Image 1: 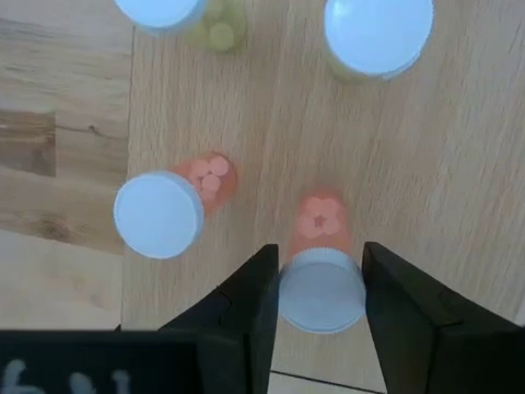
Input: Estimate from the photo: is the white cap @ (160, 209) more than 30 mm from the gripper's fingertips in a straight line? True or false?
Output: True.
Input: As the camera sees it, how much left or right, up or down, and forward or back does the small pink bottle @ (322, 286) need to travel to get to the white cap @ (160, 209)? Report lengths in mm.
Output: 47 to the left, 20 up and 9 forward
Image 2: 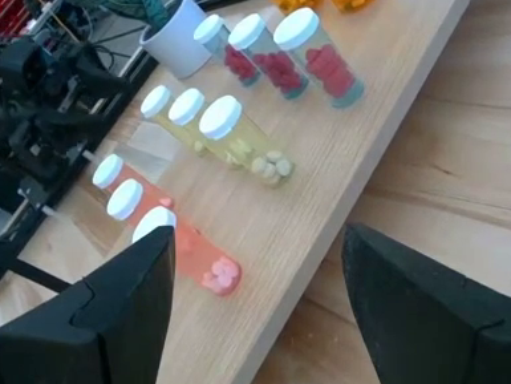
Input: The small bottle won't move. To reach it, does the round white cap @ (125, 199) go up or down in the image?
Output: up
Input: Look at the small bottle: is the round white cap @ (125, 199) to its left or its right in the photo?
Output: left
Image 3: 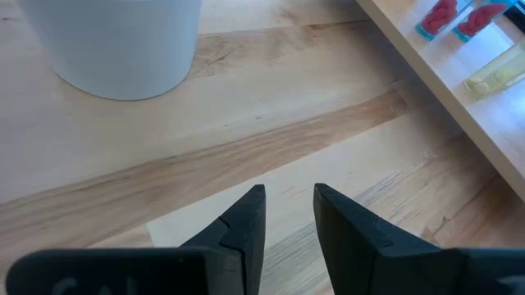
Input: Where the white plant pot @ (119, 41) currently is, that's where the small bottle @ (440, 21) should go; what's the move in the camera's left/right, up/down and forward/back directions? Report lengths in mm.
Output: 234 to the left, 66 down and 114 back
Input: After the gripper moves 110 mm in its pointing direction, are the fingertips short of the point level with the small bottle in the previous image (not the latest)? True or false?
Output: True.
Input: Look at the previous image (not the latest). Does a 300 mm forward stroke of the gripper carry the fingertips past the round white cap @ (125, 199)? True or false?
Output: True.
